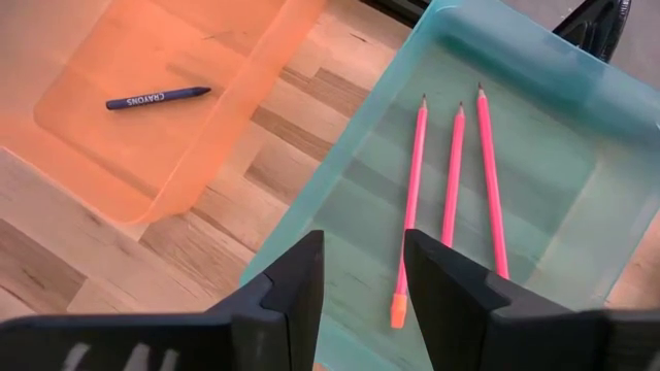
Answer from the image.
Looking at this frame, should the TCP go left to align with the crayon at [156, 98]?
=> yes
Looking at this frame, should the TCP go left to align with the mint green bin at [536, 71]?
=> no
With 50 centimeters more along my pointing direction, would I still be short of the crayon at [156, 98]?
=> no
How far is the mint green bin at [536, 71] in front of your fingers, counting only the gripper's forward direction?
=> about 17.3 centimeters
